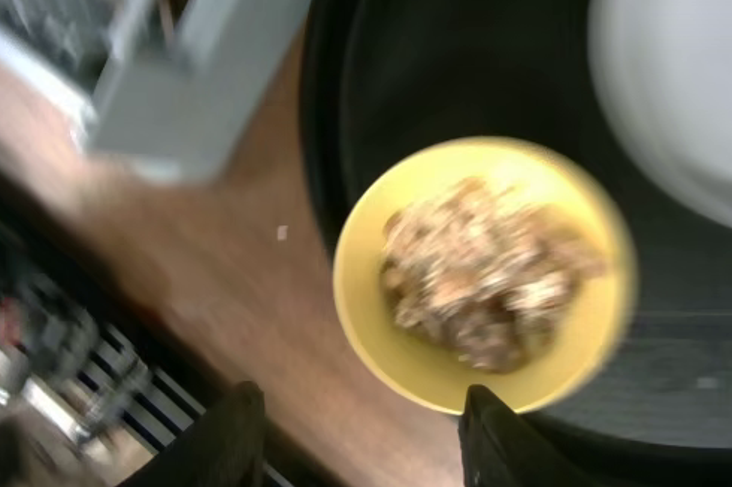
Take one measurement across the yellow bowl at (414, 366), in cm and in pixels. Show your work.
True span ~ 14.3 cm
Opposite edges: (333, 278), (633, 271)
Span in pixels = sqrt((633 - 333)**2 + (278 - 271)**2) = 300 px
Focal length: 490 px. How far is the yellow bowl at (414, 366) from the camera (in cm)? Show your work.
Depth = focal length * true span / span in pixels = 490 * 14.3 / 300 = 23.4 cm
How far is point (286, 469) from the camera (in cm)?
29.5
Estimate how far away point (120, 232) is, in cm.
31.4
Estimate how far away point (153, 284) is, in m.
0.313
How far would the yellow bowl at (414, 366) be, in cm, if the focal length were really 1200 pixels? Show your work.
Depth = focal length * true span / span in pixels = 1200 * 14.3 / 300 = 57.2 cm
